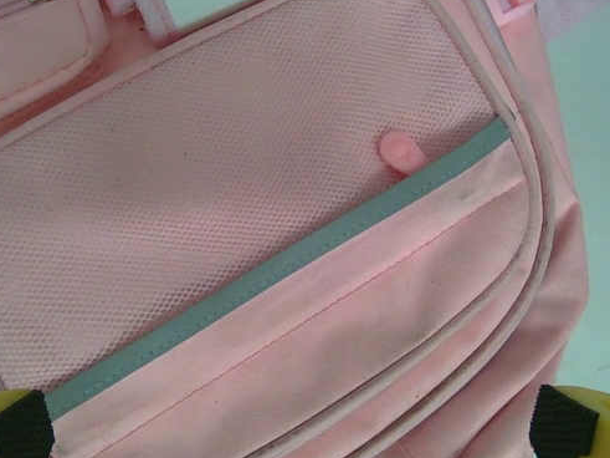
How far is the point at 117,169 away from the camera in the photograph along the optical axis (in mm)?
174

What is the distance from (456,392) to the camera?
20.7 centimetres

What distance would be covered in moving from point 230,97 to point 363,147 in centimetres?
5.5

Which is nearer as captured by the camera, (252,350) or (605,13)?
(252,350)

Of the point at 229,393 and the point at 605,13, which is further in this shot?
the point at 605,13

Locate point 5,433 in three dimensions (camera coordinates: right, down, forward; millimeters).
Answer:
(-50, 34, 78)

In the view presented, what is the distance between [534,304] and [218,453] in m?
0.150

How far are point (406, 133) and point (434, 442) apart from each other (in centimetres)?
12.6

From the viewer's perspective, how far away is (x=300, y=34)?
193 mm

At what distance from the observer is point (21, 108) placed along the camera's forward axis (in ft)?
0.578

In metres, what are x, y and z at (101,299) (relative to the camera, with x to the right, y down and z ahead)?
(-0.072, 0.025, 0.169)

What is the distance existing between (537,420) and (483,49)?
0.175m

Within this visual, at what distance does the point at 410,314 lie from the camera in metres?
0.195

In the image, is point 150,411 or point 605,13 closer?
point 150,411

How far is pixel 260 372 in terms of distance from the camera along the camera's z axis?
0.597 ft

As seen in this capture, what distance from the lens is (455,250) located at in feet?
0.651

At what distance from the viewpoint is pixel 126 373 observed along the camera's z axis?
0.166 meters

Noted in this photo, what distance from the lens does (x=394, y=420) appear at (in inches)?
7.82

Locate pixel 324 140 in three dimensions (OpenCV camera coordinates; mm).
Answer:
(8, -35, 192)

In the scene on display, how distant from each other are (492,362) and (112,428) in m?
0.155

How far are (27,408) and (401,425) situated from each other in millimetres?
150
